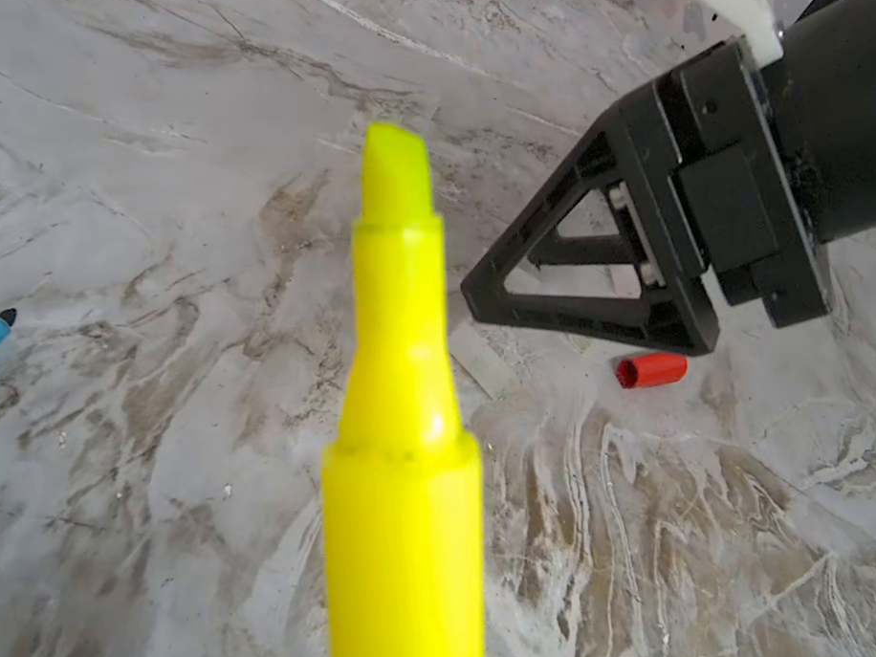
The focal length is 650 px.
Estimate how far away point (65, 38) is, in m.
0.334
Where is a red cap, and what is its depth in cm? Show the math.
Location: (648, 372)
Opposite edges: (616, 375), (687, 364)
Span in pixels = sqrt((687 - 616)^2 + (375 - 364)^2) = 72 px
Real span: about 3.9 cm
Distance = focal length * real span / span in pixels = 650 * 3.9 / 72 = 35.2 cm
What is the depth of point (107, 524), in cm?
21.6
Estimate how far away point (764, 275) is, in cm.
16.6
